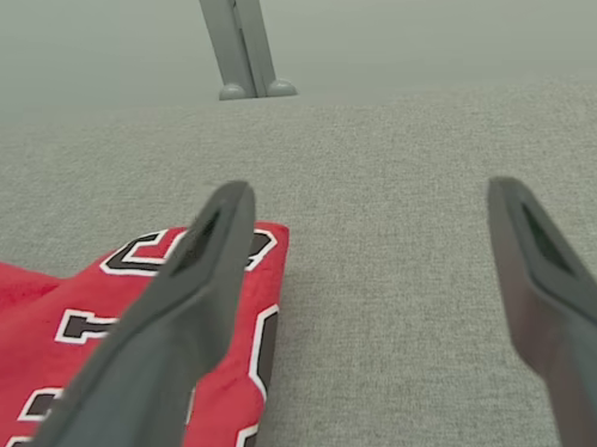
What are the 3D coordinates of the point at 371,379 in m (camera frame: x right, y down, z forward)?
(0.030, 0.063, 0.249)

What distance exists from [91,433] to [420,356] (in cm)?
20.2

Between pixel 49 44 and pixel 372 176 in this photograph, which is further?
pixel 49 44

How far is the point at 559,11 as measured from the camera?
67.9cm

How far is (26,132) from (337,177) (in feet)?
0.933

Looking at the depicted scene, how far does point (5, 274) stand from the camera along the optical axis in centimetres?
30.4

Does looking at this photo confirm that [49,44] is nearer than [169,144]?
No

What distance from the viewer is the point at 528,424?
224mm

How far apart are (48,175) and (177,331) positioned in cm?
38.0

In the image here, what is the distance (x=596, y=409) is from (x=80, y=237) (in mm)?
329

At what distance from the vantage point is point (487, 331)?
0.255 m

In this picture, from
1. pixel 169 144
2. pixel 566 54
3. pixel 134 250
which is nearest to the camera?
pixel 134 250

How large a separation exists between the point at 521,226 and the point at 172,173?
1.070 ft

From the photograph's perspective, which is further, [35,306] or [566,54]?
[566,54]

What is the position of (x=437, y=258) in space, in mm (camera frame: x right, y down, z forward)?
(69, 17, 292)

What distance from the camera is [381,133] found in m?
0.394

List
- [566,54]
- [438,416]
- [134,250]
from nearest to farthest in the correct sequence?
[438,416]
[134,250]
[566,54]

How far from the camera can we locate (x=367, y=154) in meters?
0.375

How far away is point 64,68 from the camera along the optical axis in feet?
2.734

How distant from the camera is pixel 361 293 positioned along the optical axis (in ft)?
0.932

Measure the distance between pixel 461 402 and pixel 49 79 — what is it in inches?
31.08

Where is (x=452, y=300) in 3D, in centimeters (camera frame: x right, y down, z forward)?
(7.1, 3.5, 27.1)

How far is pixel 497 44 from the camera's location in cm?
71.7
